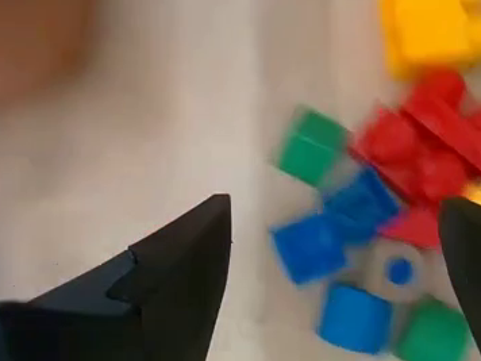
Input: Suppose the picture is mirrored top-to-bottom. Is the small blue block located at <354, 329> then to the left or right of the small green block located at <433, 344>?
Output: Left.
Input: Reading the image from its left edge, does the small blue block located at <354, 329> come later than the large yellow block located at <438, 26>?
Output: No.
Input: For a loop over y counting down from height-1 in top-left-origin pixel coordinates, which is reached first, the large yellow block located at <438, 26> or the small blue block located at <354, 329>?
Output: The small blue block.
Input: If the picture were mirrored top-to-bottom, would the small green block located at <433, 344> then sit nearer the top edge than the large yellow block located at <438, 26>?
Output: Yes.
Input: In the camera's view, would moving the gripper a little to the left bring it sideways nearer to the small green block located at <433, 344>?
Output: No.
